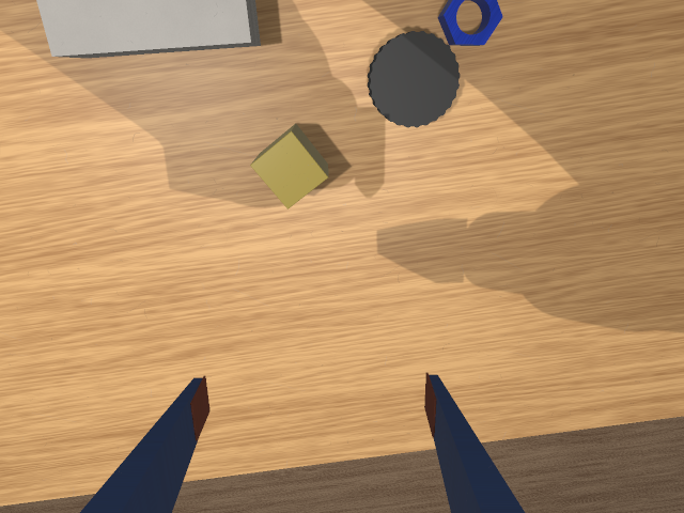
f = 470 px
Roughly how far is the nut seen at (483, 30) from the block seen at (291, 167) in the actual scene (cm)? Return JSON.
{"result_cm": 14.7}
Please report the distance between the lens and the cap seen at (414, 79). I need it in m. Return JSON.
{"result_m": 0.296}
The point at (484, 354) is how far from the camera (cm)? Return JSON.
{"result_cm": 39.9}
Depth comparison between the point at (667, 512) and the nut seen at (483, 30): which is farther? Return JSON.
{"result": "point at (667, 512)"}
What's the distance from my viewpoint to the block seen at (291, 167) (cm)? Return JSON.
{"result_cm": 28.9}
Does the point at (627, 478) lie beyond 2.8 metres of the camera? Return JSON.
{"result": false}
